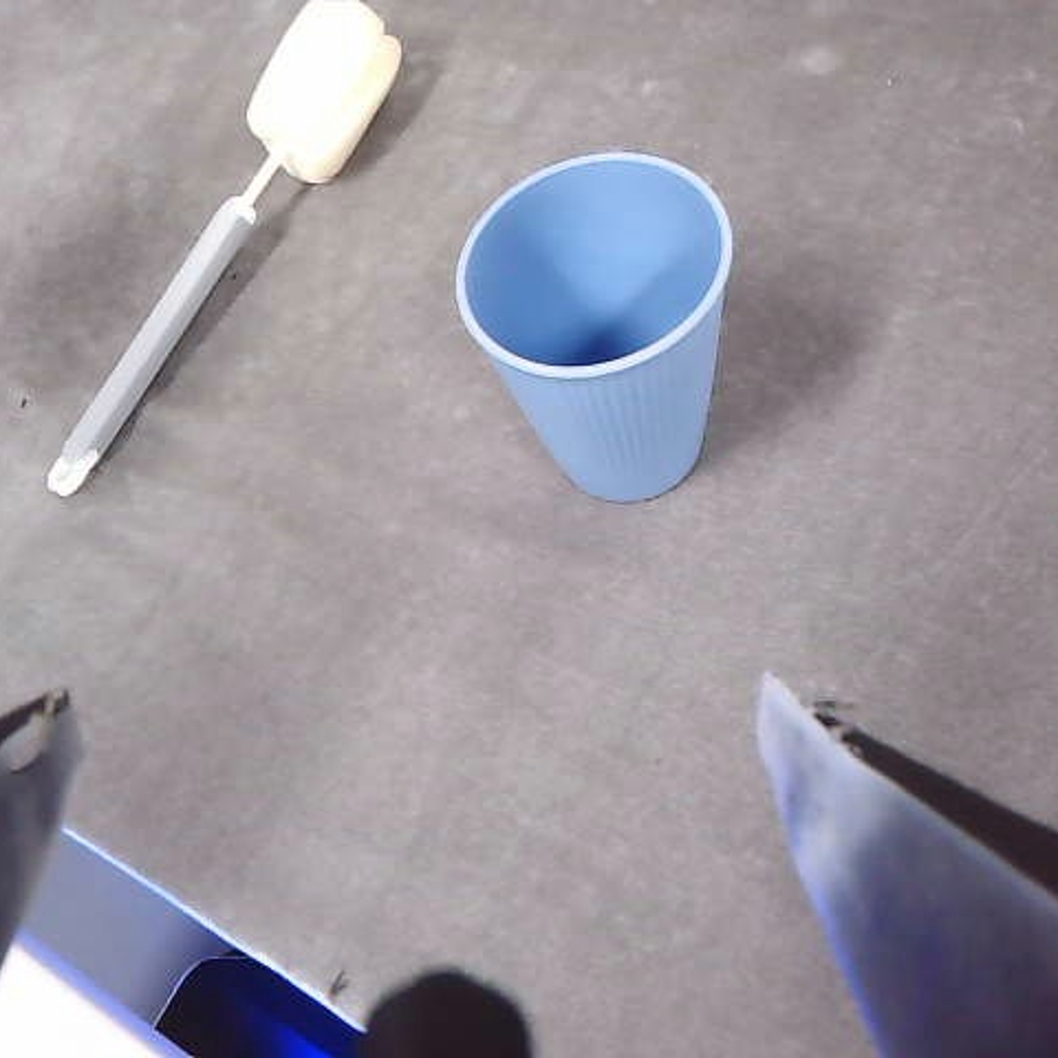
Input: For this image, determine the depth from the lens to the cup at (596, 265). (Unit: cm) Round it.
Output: 34
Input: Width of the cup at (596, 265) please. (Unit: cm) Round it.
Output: 8
